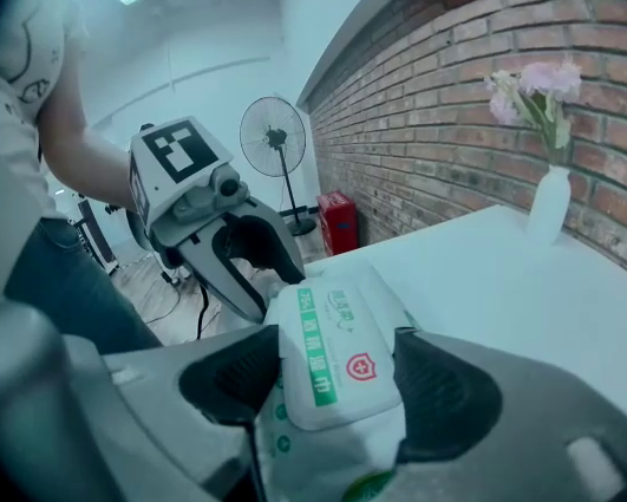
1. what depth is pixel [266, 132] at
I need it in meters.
approximately 1.586 meters
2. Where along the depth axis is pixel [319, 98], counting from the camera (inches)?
approximately 52.8 inches
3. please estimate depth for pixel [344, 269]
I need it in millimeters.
approximately 137 millimeters
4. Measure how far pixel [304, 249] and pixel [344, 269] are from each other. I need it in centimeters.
approximately 163.8 centimeters
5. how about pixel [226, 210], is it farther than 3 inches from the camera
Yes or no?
yes
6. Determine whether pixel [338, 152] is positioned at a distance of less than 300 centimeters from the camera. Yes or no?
yes
